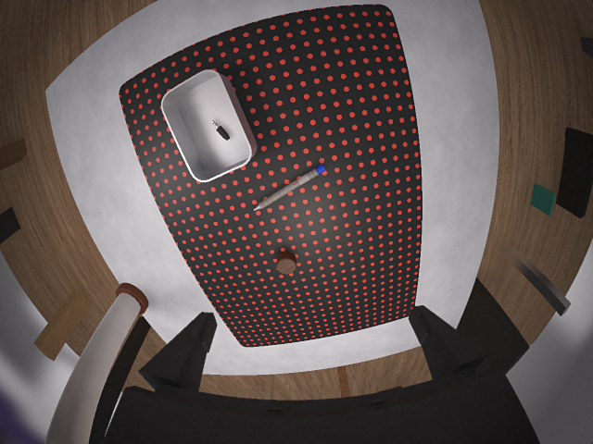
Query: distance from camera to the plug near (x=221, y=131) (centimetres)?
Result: 28.3
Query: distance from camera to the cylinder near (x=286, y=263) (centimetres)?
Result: 36.7
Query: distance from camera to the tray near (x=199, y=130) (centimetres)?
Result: 28.8
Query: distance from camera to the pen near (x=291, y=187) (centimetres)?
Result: 32.3
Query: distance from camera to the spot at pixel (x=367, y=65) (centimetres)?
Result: 25.3
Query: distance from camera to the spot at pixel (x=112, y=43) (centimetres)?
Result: 20.7
